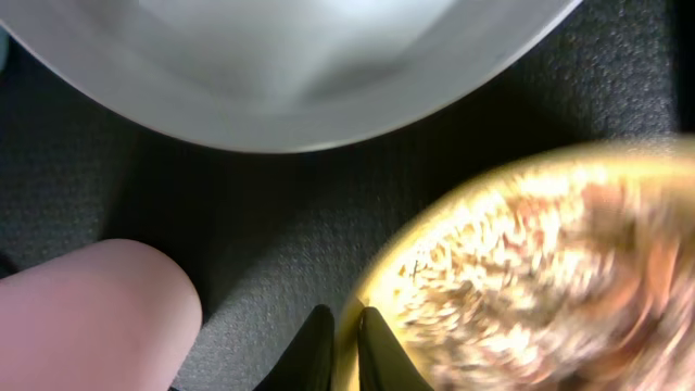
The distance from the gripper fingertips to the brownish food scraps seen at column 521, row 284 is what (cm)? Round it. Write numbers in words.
five centimetres

